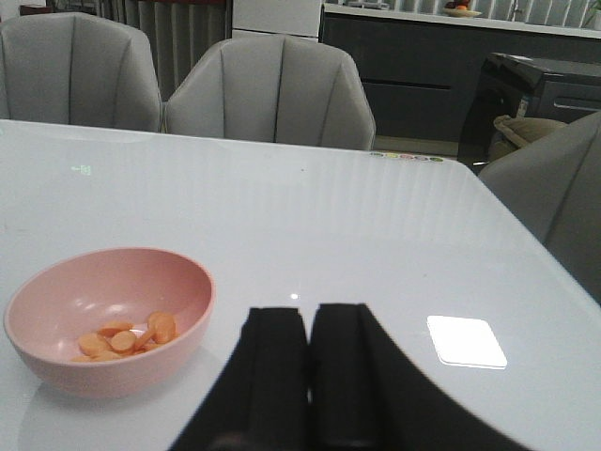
[INFO] depth of the spot at pixel (584,93): 161.0 cm
[INFO] more distant of the spot at pixel (17,381) / the spot at pixel (464,262): the spot at pixel (464,262)
[INFO] the spot at pixel (17,381) / the spot at pixel (584,93) distance: 182.9 cm
[INFO] the spot at pixel (223,44) distance from the spot at pixel (464,262): 83.7 cm
[INFO] est. distance the spot at pixel (351,381) to the spot at pixel (510,349): 36.9 cm
[INFO] the spot at pixel (223,44) depth: 111.7 cm
